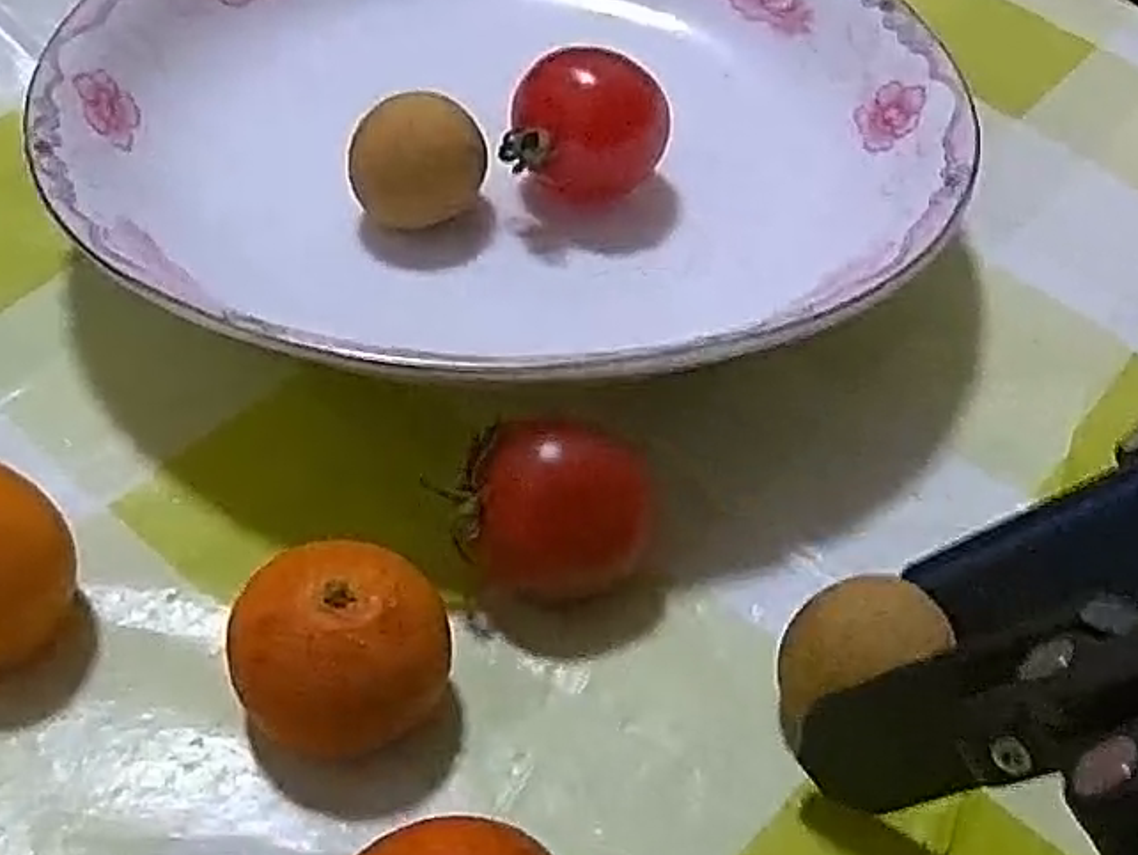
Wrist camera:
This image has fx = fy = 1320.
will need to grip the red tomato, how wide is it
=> 3.0 cm
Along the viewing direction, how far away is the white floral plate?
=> 23.4 cm
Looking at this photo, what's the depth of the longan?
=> 23.1 cm
